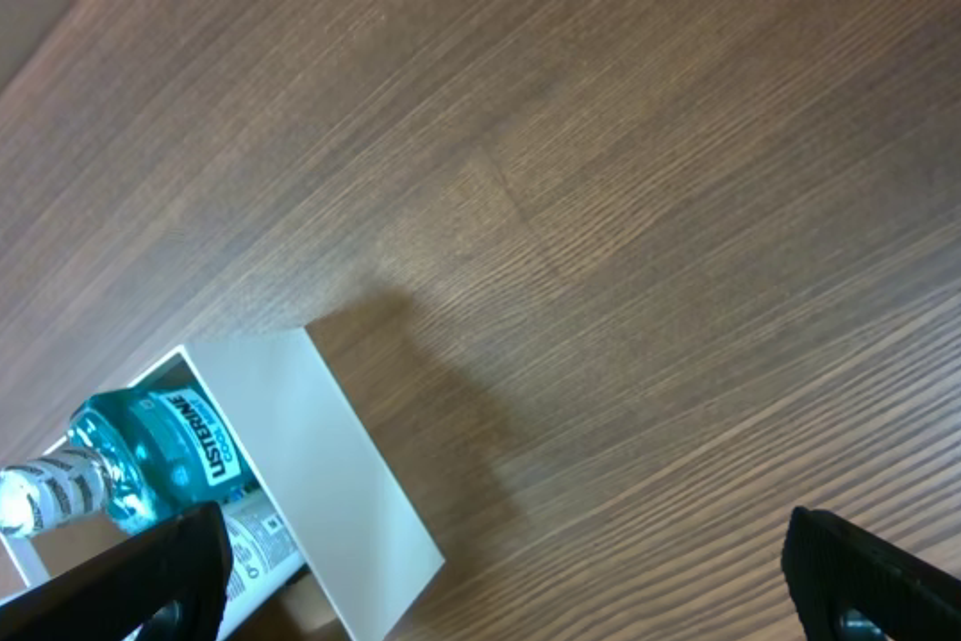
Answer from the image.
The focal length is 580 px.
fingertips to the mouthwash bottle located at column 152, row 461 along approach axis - 15 centimetres.
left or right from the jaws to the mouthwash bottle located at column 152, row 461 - Left.
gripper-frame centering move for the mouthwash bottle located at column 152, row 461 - Left by 18 centimetres, down by 10 centimetres.
